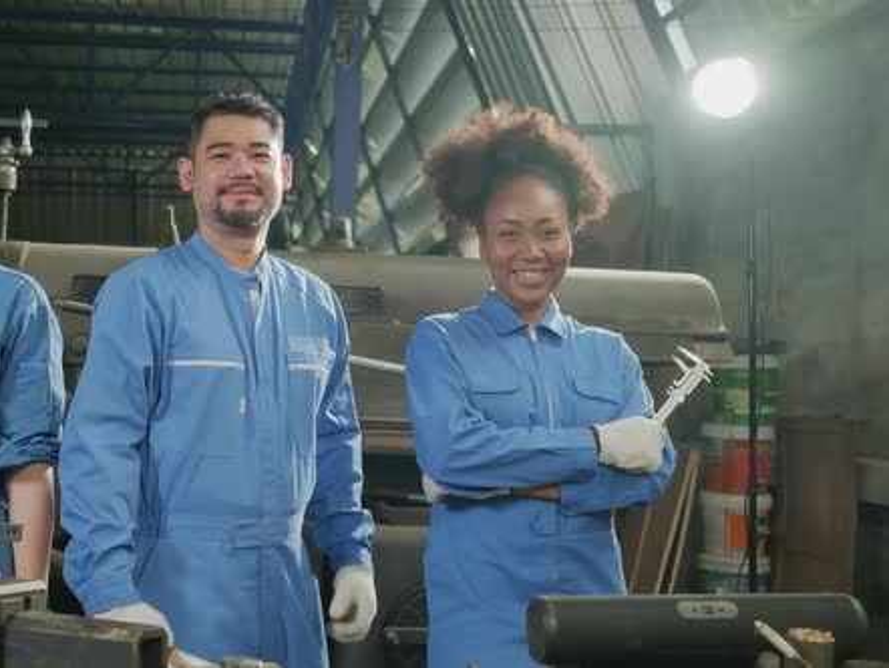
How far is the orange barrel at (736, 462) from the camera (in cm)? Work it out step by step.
Edge pixels: (737, 425), (737, 494)
Physical size: about 21.8 cm
Size in the image = 494 - 425 = 69 px
Focal length: about 990 px
Distance from the camera = focal length * physical size / size in the image = 990 * 21.8 / 69 = 312.8 cm
